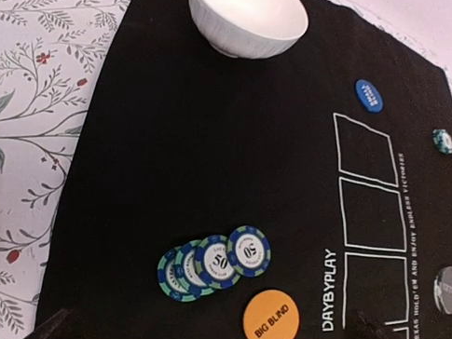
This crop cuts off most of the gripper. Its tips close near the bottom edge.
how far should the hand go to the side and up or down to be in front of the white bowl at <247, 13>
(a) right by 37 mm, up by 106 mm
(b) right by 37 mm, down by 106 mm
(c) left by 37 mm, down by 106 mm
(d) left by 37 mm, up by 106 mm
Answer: (a) right by 37 mm, up by 106 mm
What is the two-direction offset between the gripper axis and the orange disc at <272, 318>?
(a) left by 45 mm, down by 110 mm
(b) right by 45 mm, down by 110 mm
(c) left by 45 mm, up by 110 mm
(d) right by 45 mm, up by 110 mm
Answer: (b) right by 45 mm, down by 110 mm
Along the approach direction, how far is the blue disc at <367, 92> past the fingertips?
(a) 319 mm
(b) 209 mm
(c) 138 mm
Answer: (a) 319 mm
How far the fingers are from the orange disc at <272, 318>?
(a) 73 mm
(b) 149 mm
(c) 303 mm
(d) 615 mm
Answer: (b) 149 mm
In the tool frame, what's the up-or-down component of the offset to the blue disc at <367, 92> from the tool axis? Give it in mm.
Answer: up by 18 mm
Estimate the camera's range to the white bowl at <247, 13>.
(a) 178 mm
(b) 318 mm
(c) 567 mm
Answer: (b) 318 mm
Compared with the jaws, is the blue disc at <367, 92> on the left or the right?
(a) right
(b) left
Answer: (a) right
